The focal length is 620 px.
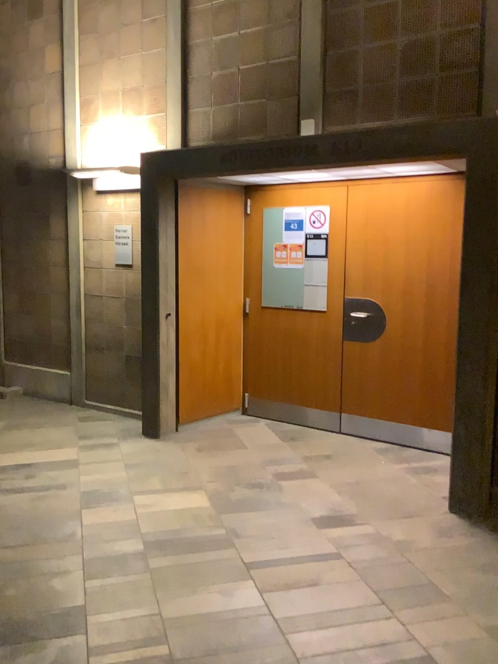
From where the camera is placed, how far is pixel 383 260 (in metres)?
4.81

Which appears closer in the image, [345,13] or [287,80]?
[345,13]

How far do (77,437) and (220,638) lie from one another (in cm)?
269

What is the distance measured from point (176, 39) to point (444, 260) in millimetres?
2706

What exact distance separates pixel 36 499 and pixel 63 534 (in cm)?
52

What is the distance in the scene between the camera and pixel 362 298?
16.2ft

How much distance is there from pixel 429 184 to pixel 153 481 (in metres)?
2.89

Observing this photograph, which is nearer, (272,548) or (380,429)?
(272,548)

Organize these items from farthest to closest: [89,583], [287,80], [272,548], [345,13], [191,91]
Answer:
1. [191,91]
2. [287,80]
3. [345,13]
4. [272,548]
5. [89,583]

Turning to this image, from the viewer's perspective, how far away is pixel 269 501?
12.2 feet

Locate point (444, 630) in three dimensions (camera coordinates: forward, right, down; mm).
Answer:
(2533, 783, 1195)

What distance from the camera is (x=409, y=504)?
373cm

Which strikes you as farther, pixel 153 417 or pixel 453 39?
pixel 153 417

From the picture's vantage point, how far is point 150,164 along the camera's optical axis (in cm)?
476

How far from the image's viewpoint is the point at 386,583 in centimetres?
286

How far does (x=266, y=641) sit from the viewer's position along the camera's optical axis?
7.96 feet

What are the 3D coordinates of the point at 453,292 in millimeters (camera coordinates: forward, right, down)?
(4512, 1482, -288)

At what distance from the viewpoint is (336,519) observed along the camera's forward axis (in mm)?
3517

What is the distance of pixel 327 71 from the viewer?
415 centimetres

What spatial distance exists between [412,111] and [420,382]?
2.01 meters

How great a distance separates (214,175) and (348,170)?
3.34 feet

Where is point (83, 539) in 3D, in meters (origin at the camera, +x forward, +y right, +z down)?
(3.17, -0.85, 1.06)

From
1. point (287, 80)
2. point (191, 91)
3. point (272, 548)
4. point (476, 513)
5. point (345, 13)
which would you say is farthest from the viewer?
point (191, 91)
